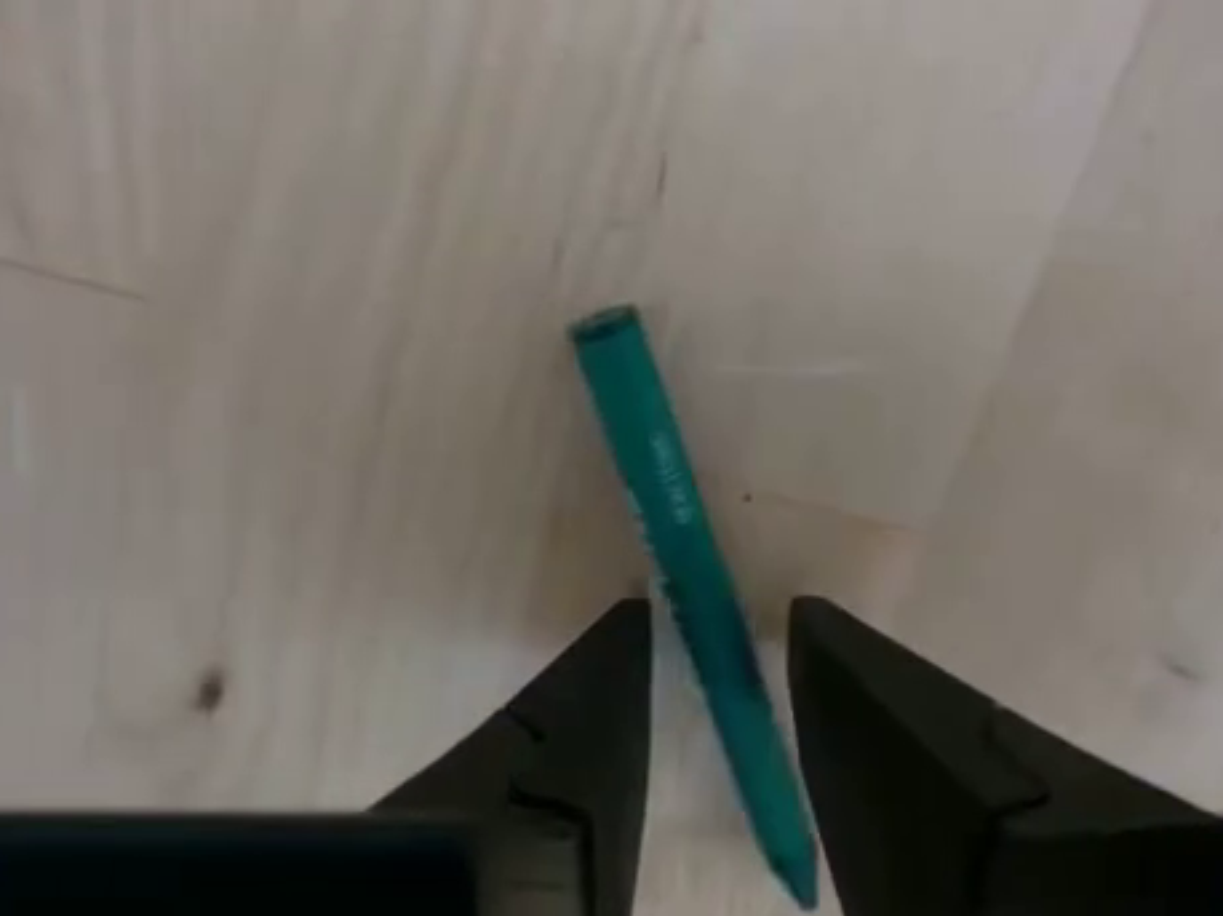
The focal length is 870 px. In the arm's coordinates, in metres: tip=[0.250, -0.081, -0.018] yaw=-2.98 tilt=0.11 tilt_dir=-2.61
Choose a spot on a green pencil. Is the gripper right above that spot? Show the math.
Green pencil: at (612, 348)
Spot straight below the gripper: (715, 633)
Offset right in the image ~ -0.014 m
Offset up in the image ~ 0.038 m
Image right, in the arm's axes = (cos(yaw), sin(yaw)) = (cos(-2.98), sin(-2.98)) = (-0.987, -0.161)
Image up, in the arm's axes = (-sin(yaw), cos(yaw)) = (0.161, -0.987)
Move = offset right * image right + offset up * image up = -0.014 * (-0.987, -0.161) + 0.038 * (0.161, -0.987) = (0.020, -0.035) m
Target = tip + move = (0.250, -0.081) + (0.020, -0.035) = (0.270, -0.116) m
Distance to move = sqrt(0.020**2 + (-0.035)**2) = 0.040 m
Lined up (within 0.02 m)? 0.040 >= 0.02, so no
